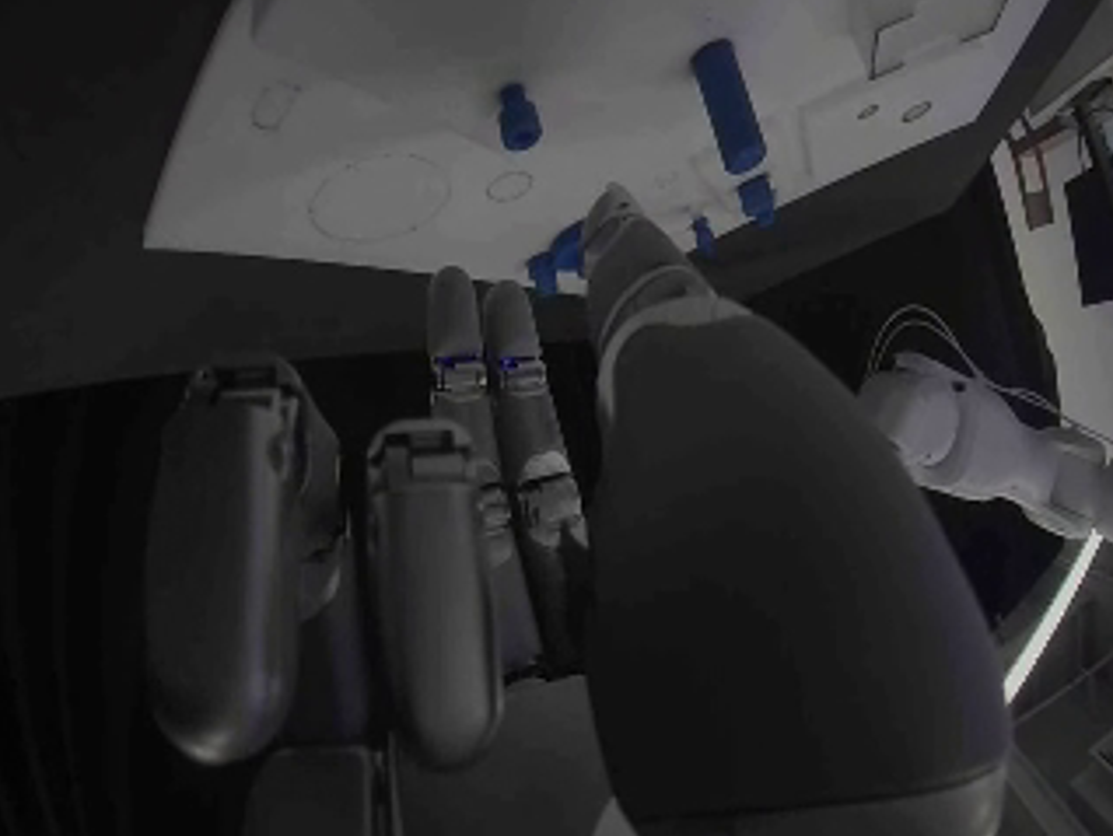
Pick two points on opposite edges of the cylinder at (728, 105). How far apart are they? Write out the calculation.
Physical size: about 4.0 cm
Opposite edges: (708, 43), (750, 169)
Apparent size = sqrt((750 - 708)^2 + (169 - 43)^2) = 133 px
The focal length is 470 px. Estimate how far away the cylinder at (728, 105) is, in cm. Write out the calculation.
Distance from the camera = focal length * physical size / apparent size = 470 * 4.0 / 133 = 14.1 cm
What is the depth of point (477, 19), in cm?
10.5
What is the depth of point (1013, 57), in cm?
22.3
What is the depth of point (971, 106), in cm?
28.4
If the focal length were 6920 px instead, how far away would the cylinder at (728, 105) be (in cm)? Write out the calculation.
Distance from the camera = focal length * physical size / apparent size = 6920 * 4.0 / 133 = 208.1 cm
